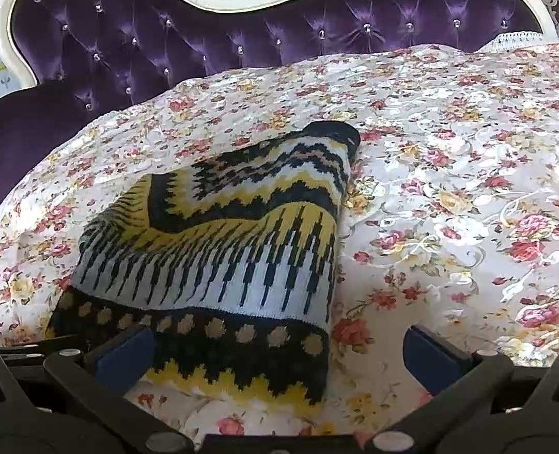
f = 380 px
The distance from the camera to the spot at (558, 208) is 23.4 cm.
